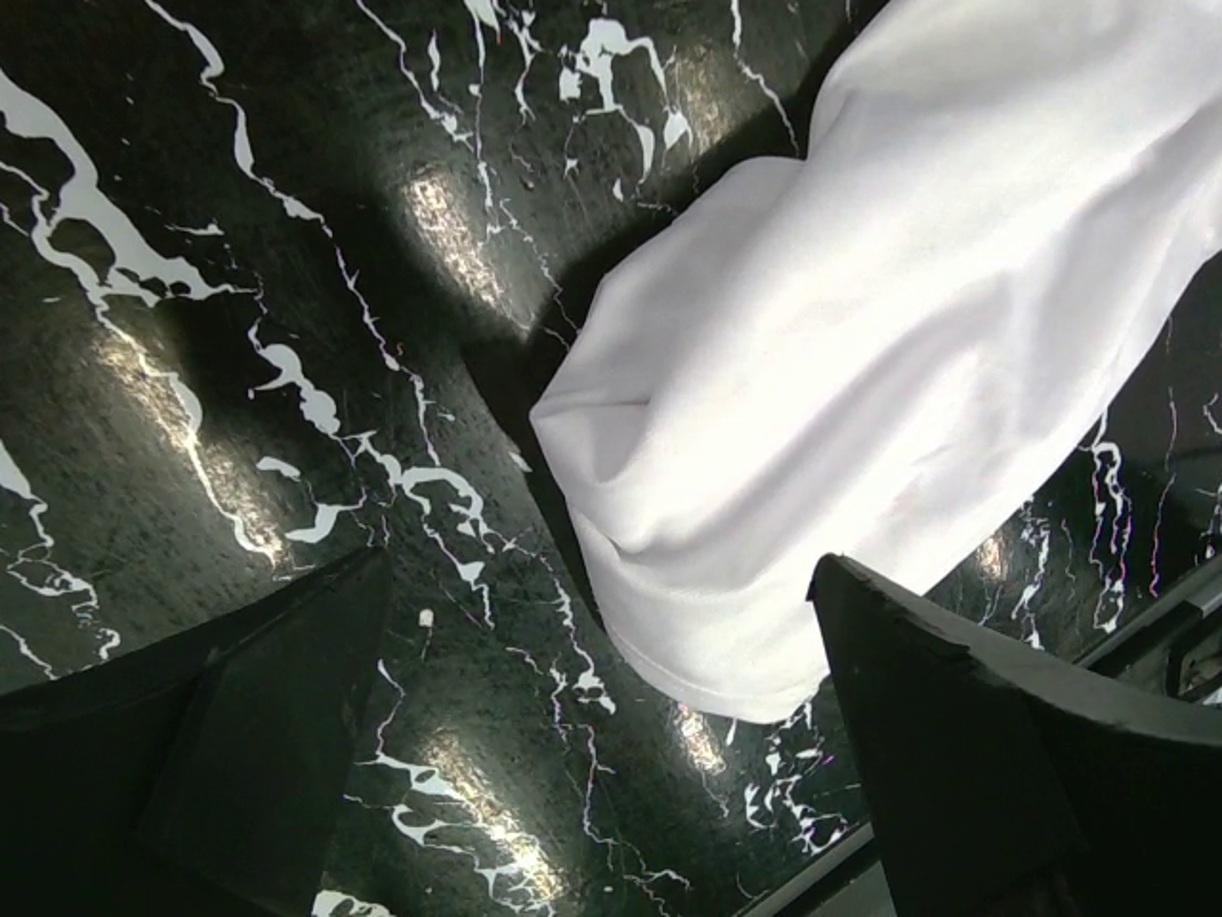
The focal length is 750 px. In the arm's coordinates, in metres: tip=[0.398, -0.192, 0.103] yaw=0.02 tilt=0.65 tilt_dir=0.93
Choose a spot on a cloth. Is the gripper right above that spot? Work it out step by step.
Cloth: at (863, 348)
Where the gripper would land: (482, 431)
Error right in the picture ≈ 0.115 m
Error up in the picture ≈ 0.023 m
Picture right, in the arm's axes = (cos(yaw), sin(yaw)) = (cos(0.02), sin(0.02)) = (1.000, 0.020)
Picture up, in the arm's axes = (-sin(yaw), cos(yaw)) = (-0.020, 1.000)
Move = error right × picture right + error up × picture up = 0.115 × (1.000, 0.020) + 0.023 × (-0.020, 1.000) = (0.115, 0.025) m
Target = tip + move = (0.398, -0.192) + (0.115, 0.025) = (0.513, -0.167) m
Distance to move = √(0.115² + 0.025²) = 0.118 m
Lined up (within 0.02 m)? 0.118 ≥ 0.02, so no
